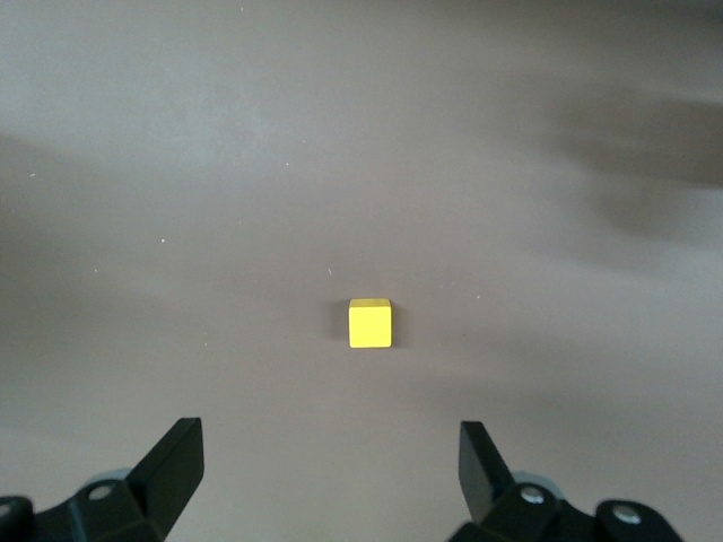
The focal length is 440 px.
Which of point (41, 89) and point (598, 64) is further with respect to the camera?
point (41, 89)

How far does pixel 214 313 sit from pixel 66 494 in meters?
0.361

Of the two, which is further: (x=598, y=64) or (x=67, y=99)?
(x=67, y=99)

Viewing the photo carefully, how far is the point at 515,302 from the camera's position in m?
0.552

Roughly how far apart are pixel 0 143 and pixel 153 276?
254 millimetres

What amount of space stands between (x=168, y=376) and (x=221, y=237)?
20.7cm

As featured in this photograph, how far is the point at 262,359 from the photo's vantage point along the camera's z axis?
583 mm

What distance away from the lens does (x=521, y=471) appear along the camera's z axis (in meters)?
0.585

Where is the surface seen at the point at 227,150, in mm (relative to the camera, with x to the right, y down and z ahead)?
(-170, -152, 542)

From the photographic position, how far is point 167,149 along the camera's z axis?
1.791 ft

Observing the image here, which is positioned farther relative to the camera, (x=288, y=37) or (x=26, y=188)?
(x=26, y=188)

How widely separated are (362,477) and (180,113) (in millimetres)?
534

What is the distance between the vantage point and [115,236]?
56.7 centimetres

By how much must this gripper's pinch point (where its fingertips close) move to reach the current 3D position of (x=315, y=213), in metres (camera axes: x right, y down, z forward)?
(-0.050, -0.133, 0.385)

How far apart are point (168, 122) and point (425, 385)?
46.8cm

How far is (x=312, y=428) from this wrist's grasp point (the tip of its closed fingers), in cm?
46.0

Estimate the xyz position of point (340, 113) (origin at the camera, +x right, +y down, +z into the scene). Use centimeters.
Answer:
(-2.9, -19.3, 52.8)

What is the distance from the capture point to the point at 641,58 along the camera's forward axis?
50.0 cm

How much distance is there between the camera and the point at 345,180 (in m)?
0.540

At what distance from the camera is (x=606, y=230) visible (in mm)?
532

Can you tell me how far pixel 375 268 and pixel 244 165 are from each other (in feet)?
0.682

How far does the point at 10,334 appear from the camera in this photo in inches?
23.45

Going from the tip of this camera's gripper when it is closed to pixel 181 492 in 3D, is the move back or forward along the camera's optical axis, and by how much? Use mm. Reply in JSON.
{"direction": "back", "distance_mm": 33}

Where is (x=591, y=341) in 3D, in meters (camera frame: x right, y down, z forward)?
(0.290, 0.088, 0.555)

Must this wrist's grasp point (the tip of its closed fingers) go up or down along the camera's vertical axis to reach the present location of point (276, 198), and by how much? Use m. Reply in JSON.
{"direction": "up", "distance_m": 0.153}
